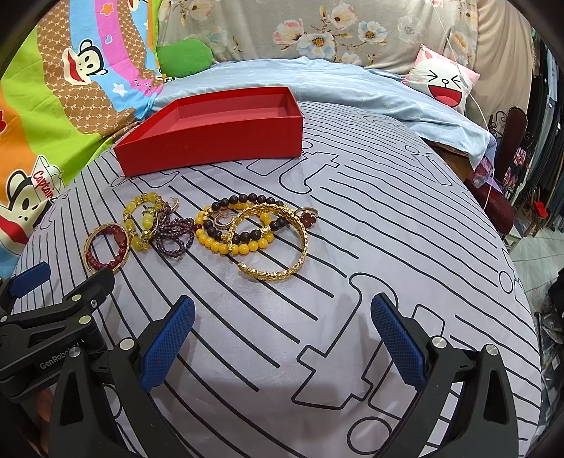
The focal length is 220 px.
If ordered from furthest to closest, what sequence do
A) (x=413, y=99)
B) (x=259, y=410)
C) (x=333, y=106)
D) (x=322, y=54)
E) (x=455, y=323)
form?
(x=322, y=54) → (x=413, y=99) → (x=333, y=106) → (x=455, y=323) → (x=259, y=410)

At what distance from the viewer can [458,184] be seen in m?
0.225

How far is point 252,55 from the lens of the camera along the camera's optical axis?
3.125 feet

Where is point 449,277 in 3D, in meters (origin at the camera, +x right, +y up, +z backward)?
(0.133, -0.033, -0.136)

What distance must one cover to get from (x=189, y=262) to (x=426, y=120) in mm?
690

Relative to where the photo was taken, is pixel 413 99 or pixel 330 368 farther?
pixel 413 99

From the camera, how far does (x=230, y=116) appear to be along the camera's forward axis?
36.6 cm

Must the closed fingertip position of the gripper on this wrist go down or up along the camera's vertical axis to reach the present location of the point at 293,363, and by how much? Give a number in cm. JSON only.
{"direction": "down", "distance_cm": 3.3}

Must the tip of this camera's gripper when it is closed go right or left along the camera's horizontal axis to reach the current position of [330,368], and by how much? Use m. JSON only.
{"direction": "right", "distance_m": 0.025}

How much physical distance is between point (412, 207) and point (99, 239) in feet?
1.058

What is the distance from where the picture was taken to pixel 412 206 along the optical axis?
0.625 feet

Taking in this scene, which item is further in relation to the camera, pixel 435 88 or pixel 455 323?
pixel 435 88

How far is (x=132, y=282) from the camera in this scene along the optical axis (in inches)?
5.42

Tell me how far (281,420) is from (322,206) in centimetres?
16.5

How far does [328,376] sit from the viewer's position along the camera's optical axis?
0.100 meters

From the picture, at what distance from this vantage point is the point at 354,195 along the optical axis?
0.655 ft

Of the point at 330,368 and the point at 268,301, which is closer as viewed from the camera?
the point at 330,368

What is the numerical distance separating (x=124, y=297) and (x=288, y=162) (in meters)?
0.213

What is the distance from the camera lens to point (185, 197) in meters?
0.202

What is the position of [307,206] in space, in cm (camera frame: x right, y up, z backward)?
(2.1, 2.7, -18.9)

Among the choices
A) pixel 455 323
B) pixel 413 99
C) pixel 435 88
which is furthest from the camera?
pixel 435 88

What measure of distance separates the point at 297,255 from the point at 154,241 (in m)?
0.123

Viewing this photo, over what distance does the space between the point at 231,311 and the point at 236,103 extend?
1.352ft

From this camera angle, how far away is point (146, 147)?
0.207 metres

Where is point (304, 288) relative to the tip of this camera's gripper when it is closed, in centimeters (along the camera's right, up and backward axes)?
(1.2, 0.3, -1.0)

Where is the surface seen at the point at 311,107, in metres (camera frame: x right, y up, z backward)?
(0.058, 0.275, -0.402)

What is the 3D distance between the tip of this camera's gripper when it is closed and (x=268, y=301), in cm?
1.2
